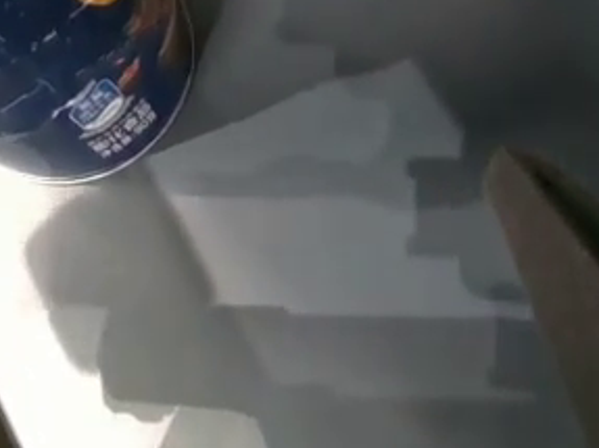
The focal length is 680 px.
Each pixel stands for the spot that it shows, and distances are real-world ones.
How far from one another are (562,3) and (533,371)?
0.285 ft

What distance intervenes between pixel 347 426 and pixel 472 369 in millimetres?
31

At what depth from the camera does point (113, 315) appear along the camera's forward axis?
16.5 centimetres

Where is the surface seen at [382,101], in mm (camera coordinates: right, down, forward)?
(20, -30, 170)

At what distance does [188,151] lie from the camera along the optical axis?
17.0cm

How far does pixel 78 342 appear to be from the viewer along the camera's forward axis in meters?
0.16

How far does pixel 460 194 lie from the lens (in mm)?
168

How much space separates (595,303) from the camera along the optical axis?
0.10 meters

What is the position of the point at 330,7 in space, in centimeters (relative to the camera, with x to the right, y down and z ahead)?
(0.7, -5.5, 17.4)

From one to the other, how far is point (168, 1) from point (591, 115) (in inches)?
4.00

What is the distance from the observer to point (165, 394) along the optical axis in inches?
6.38

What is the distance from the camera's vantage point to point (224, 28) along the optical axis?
0.17 meters

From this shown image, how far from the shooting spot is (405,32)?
17.2cm

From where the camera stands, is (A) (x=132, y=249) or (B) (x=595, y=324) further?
(A) (x=132, y=249)

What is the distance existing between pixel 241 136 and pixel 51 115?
58 millimetres

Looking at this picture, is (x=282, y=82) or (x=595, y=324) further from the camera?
(x=282, y=82)

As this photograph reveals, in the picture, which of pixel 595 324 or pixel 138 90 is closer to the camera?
pixel 595 324

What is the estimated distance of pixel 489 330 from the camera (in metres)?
0.17

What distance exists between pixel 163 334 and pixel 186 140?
0.05 meters

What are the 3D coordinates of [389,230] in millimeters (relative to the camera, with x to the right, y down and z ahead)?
(20, 1, 167)
